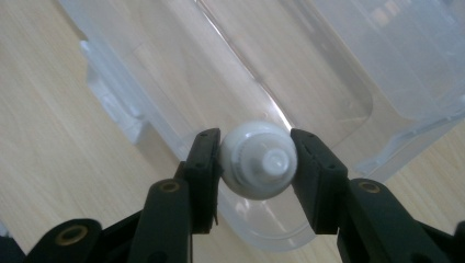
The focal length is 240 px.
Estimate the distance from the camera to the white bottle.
7.9 cm.
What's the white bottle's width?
2.7 cm.
